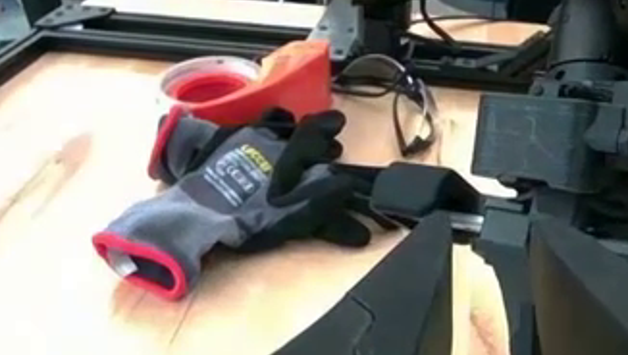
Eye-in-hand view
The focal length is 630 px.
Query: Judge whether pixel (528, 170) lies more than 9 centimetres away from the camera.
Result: Yep
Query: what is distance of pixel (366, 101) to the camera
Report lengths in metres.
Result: 0.624
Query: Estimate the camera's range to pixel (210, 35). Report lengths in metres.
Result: 0.734
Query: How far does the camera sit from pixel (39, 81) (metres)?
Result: 0.691
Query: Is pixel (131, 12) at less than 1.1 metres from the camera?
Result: Yep
